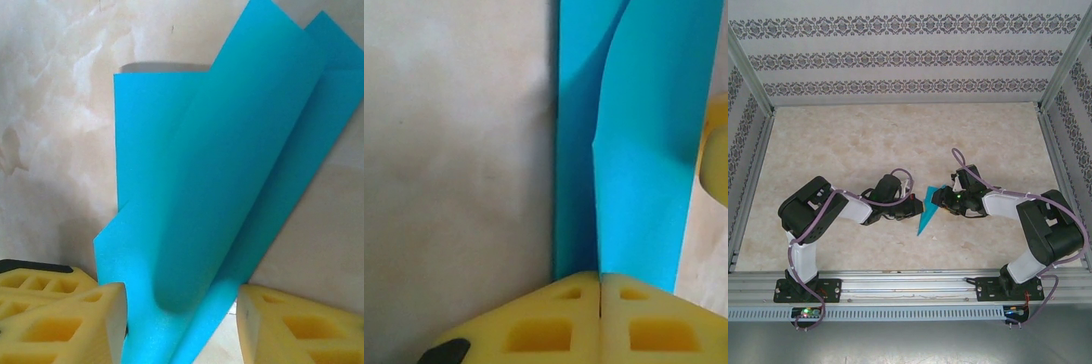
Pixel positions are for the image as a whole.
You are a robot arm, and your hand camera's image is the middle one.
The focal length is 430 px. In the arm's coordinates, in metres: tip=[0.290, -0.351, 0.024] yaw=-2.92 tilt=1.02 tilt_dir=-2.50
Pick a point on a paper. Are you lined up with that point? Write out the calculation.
Paper: at (637, 92)
Going straight down, the gripper lands at: (569, 284)
Gap right in the image ≈ 0.013 m
Gap up in the image ≈ 0.044 m
Image right, in the arm's axes = (cos(yaw), sin(yaw)) = (cos(-2.92), sin(-2.92)) = (-0.976, -0.220)
Image up, in the arm's axes = (-sin(yaw), cos(yaw)) = (0.220, -0.976)
Move = gap right * image right + gap up * image up = 0.013 * (-0.976, -0.220) + 0.044 * (0.220, -0.976) = (-0.003, -0.046) m
Target = tip + move = (0.290, -0.351) + (-0.003, -0.046) = (0.287, -0.397) m
Distance to move = sqrt((-0.003)^2 + (-0.046)^2) = 0.046 m
Lined up (within 0.02 m)? 0.046 >= 0.02, so no
